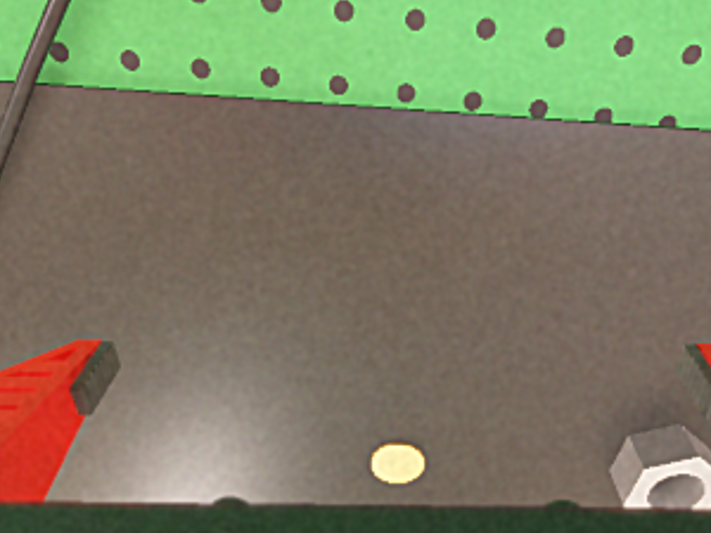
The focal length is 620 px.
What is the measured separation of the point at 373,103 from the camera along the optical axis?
0.172m

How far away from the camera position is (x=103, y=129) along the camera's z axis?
177mm

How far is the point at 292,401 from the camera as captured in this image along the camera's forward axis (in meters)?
0.219

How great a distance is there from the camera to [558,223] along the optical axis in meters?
0.183

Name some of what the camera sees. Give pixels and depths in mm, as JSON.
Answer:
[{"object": "coin", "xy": [396, 463], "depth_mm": 229}, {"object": "nut", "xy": [667, 458], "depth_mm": 206}]

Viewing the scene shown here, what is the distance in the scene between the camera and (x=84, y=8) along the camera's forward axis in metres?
0.165

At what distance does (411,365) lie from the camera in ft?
0.689

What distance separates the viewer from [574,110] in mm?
170

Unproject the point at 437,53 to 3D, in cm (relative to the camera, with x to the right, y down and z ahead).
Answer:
(2.2, -5.5, 16.5)

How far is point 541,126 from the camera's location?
0.558 ft

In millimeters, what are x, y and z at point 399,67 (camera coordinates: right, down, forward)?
(13, -52, 167)
